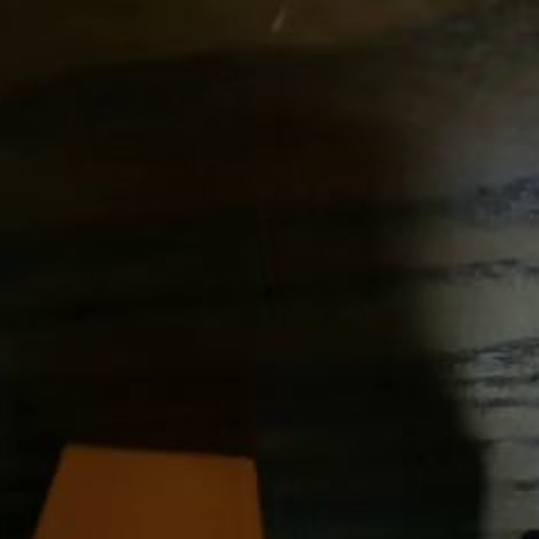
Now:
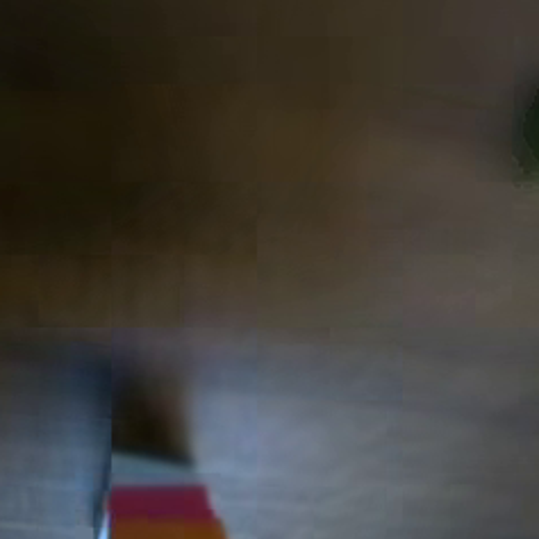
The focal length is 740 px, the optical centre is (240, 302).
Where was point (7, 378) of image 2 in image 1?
out of view
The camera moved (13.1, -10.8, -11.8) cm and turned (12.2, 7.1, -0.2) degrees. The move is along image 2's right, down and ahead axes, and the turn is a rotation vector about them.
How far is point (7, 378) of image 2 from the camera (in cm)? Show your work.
Same point in image 1: out of view, so can't triangulate
Depth ≈ 20.9 cm
